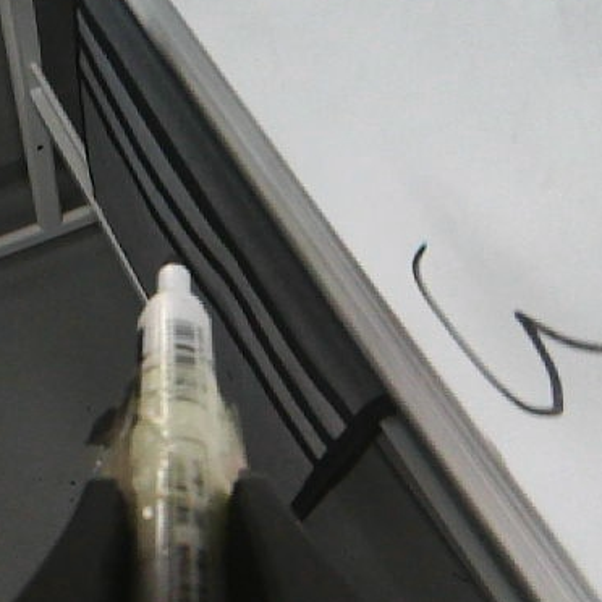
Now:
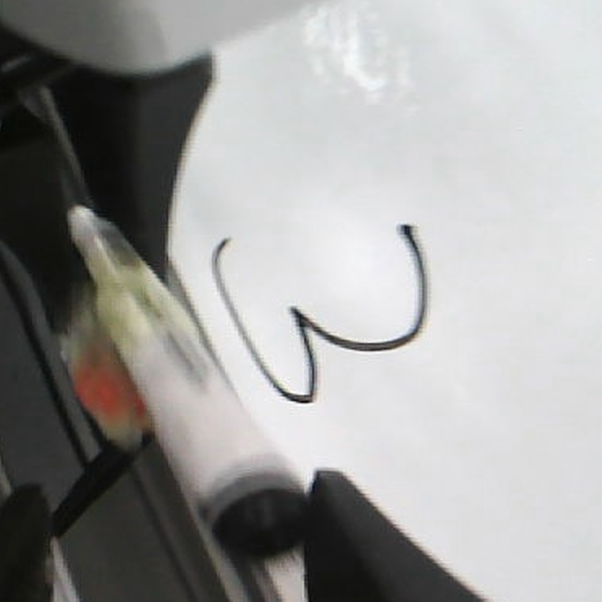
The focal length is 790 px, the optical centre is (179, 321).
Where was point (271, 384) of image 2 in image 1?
[506, 397]
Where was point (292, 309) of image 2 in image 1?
[517, 314]
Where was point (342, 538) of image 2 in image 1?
on the gripper
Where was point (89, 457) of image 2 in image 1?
[318, 455]
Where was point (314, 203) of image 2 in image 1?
[524, 191]
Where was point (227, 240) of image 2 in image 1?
[423, 246]
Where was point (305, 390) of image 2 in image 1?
[548, 402]
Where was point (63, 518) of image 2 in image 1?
[303, 510]
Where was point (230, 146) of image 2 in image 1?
[413, 142]
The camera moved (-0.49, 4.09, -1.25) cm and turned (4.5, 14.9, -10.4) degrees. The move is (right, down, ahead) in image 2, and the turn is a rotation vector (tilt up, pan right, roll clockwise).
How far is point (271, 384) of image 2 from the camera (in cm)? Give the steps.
Same point in image 1: (506, 397)
Lens distortion: small
Corrected for the turn = (506, 397) rotated by (-4.5, -14.9, 10.4) degrees = (265, 490)
Disparity in y = 490 − 384 = 106 px
Pixels from centre = 490 − 321 = 169 px
Depth = (focal length × move down − pixels from centre × move ahead) ÷ disparity = (790 × 4.09 − 169 × (-1.25)) ÷ 106 = (3231.1 − (-211.25)) ÷ 106 = 3442.35 ÷ 106 = 32.5 cm
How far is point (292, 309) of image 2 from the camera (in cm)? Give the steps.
Same point in image 1: (517, 314)
Lens distortion: small
Corrected for the turn = (517, 314) rotated by (-4.5, -14.9, 10.4) degrees = (286, 414)
Disparity in y = 414 − 309 = 105 px
Pixels from centre = 414 − 321 = 93 px
Depth = (focal length × move down − pixels from centre × move ahead) ÷ disparity = (790 × 4.09 − 93 × (-1.25)) ÷ 105 = (3231.1 − (-116.25)) ÷ 105 = 3347.35 ÷ 105 = 31.9 cm
